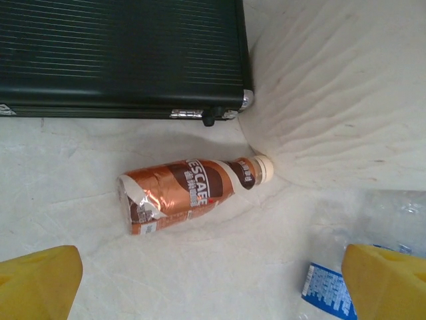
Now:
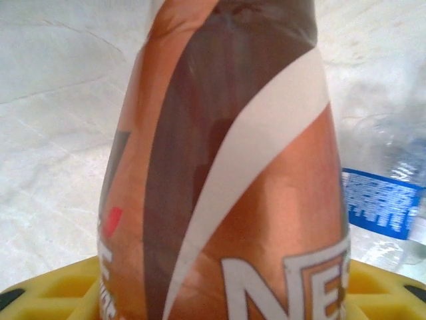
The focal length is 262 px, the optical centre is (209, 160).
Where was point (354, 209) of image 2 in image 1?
[317, 295]
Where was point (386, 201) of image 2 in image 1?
[338, 290]
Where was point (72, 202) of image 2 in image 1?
[117, 268]
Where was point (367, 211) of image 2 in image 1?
[325, 297]
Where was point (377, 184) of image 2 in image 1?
[332, 277]
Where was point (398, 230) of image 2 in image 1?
[347, 314]
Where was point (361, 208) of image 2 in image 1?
[321, 294]
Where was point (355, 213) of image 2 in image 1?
[318, 298]
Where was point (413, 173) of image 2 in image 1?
hidden
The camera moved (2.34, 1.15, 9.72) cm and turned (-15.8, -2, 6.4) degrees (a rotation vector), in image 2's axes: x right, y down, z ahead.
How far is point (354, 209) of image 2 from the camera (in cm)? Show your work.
In image 1: (317, 295)
Lens distortion: small
Corrected for the turn = (317, 295) rotated by (15.8, 2, -6.4) degrees = (327, 203)
Parallax in x = 327 - 354 = -27 px
Pixels from centre = 327 - 209 = 118 px
Depth = (focal length * move right - pixels from centre * move ahead) / parallax = (262 * 2.34 - 118 * 9.72) / (-27) = (613.08 - 1146.96) / (-27) = -533.88 / (-27) = 19.8 cm
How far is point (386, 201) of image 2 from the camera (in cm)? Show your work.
In image 1: (338, 290)
Lens distortion: small
Corrected for the turn = (338, 290) rotated by (15.8, 2, -6.4) degrees = (347, 196)
Parallax in x = 347 - 386 = -39 px
Pixels from centre = 347 - 209 = 138 px
Depth = (focal length * move right - pixels from centre * move ahead) / parallax = (262 * 2.34 - 138 * 9.72) / (-39) = (613.08 - 1341.36) / (-39) = -728.28 / (-39) = 18.7 cm
